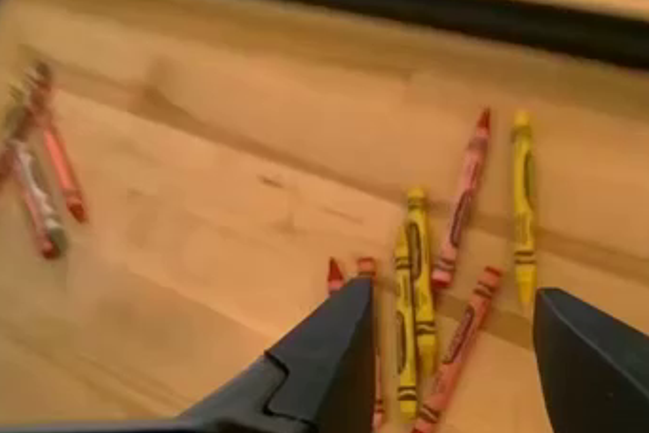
Query: False or true: from the camera, it is false that the red crayon @ (365, 261) is left of the yellow crayon @ (520, 137)?
A. false
B. true
Result: A
Query: In the horizontal range covered by the yellow crayon @ (520, 137) and the red crayon @ (365, 261), is the yellow crayon @ (520, 137) at the left or right end?
A. right
B. left
Result: A
Query: Which side edge, right or left, could the pink-red crayon @ (435, 401) reach with the shorter sideways trip?
A. right
B. left
Result: A
Query: If the photo is rotated 90 degrees clockwise, which ends up farther left: the pink-red crayon @ (435, 401) or the red crayon @ (365, 261)?
A. the red crayon
B. the pink-red crayon
Result: B
